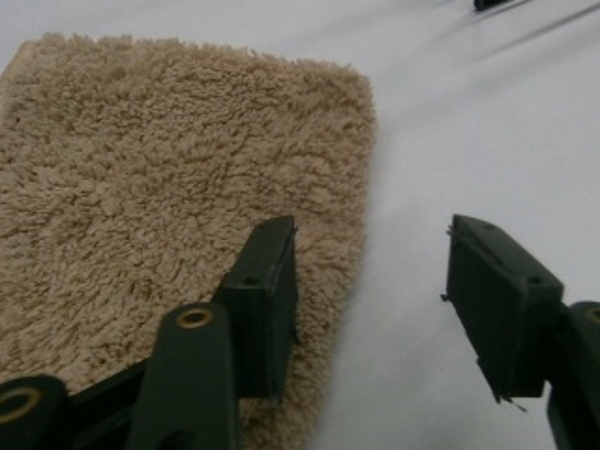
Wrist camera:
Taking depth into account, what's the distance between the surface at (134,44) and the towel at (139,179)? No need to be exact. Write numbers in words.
Two inches.
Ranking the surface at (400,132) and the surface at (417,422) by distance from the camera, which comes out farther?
The surface at (400,132).
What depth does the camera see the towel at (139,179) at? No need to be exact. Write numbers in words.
Five inches.
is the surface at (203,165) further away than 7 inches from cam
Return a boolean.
False
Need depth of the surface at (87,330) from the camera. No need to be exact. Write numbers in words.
Four inches.
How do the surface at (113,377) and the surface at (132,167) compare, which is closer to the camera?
The surface at (113,377).
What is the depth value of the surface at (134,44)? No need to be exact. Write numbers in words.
Six inches.
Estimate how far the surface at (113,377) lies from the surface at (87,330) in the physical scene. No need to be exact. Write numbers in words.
Two inches.
